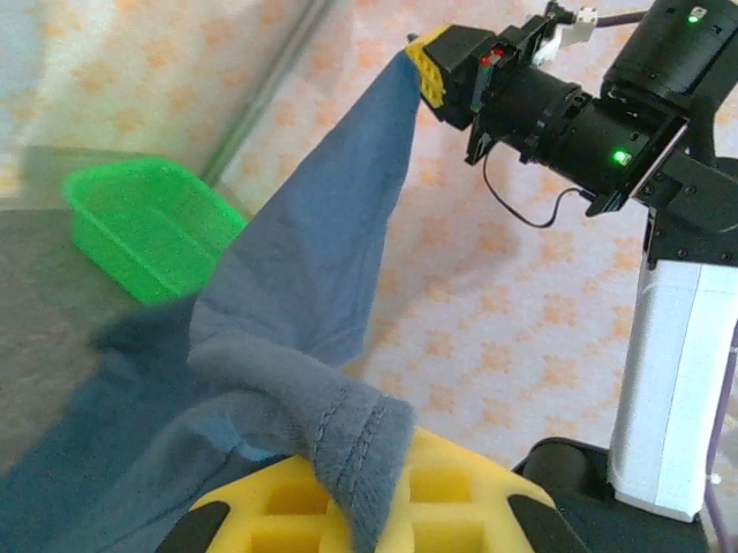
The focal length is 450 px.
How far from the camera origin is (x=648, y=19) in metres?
0.286

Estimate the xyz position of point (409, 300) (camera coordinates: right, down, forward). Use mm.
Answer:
(78, 38, 766)

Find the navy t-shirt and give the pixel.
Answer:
(301, 347)

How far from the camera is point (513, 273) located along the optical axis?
68.4 centimetres

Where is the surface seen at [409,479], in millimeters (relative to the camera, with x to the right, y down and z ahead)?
(7, 32, 72)

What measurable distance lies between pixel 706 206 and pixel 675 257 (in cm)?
3.7

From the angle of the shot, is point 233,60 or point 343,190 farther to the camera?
point 233,60

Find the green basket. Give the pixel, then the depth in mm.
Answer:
(151, 225), 819 mm

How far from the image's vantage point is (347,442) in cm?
7.2

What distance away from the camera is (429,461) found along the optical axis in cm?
7.4

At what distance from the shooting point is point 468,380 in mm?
743

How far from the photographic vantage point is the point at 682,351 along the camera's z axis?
29.7cm

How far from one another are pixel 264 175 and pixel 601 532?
30.07 inches

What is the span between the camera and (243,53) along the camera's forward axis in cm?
75.0

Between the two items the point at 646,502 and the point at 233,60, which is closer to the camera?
the point at 646,502

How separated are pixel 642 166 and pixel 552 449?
0.800 ft

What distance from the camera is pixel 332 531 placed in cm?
6.1

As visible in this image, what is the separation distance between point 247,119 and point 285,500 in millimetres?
872

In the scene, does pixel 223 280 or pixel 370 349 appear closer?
pixel 223 280
